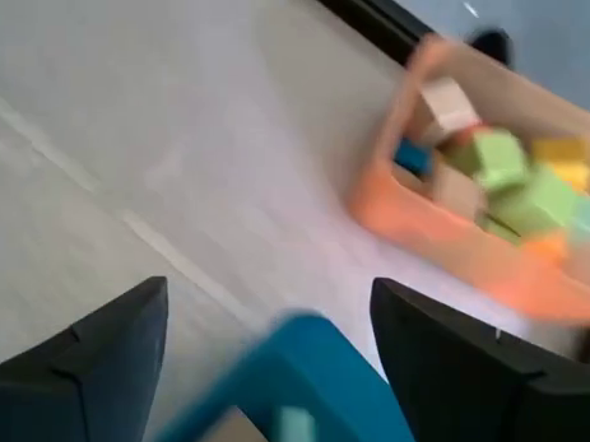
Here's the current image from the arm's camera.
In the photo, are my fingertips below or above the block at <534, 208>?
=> below
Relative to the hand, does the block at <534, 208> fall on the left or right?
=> right
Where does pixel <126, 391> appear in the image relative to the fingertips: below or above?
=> below
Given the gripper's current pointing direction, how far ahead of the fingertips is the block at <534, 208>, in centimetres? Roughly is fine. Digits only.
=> 15
